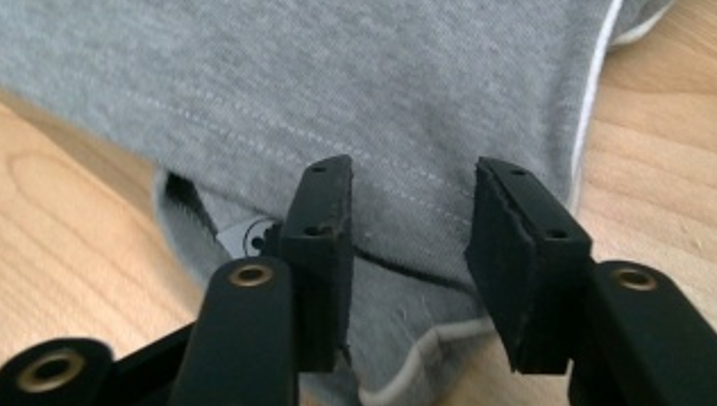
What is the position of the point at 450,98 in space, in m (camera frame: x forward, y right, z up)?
(0.100, 0.019, 0.021)

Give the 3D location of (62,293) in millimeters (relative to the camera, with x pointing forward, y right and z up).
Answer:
(115, -68, -21)

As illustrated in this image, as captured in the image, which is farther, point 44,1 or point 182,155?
point 44,1

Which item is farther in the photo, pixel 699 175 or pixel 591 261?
pixel 699 175

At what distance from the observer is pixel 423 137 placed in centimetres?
9.8

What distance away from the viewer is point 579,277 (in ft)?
0.229

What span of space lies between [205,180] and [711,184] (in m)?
0.118

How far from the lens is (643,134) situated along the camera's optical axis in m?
0.123

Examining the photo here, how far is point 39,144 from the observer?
131 mm

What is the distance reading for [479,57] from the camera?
0.113m

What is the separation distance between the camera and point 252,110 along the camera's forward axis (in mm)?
103

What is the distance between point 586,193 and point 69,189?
0.421ft

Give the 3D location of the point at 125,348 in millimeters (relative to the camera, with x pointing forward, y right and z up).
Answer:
(110, -50, -31)

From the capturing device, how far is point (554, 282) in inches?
2.76

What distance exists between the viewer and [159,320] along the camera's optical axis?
4.38 inches

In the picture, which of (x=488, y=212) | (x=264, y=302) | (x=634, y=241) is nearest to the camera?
(x=264, y=302)

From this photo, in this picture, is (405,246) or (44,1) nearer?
(405,246)

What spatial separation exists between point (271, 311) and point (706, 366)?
0.161 ft

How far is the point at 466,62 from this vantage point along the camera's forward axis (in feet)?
0.369

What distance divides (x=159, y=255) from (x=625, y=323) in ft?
0.320

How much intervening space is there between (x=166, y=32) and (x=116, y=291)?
0.063 metres

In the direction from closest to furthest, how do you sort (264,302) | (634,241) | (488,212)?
(264,302) → (488,212) → (634,241)

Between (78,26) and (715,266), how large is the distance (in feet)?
0.543
